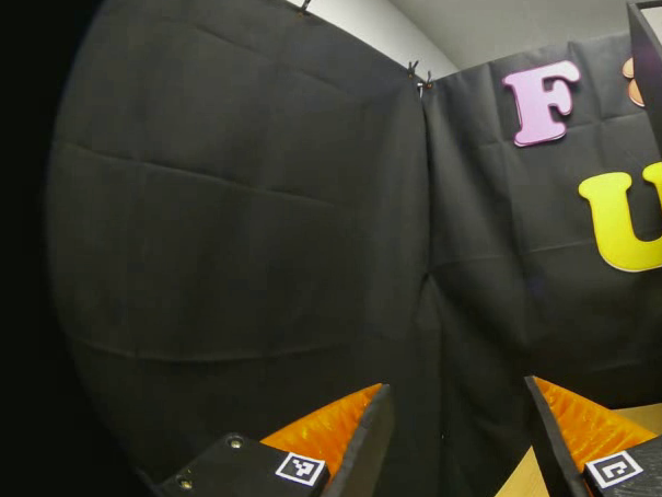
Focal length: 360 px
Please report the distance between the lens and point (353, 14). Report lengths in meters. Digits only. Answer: 1.742
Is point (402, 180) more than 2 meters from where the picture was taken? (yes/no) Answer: No.
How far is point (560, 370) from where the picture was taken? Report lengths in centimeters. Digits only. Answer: 79.3
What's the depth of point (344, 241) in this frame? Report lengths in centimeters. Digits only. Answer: 103.0
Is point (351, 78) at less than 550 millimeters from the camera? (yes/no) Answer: No.
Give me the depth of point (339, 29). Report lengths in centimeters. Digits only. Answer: 114.0
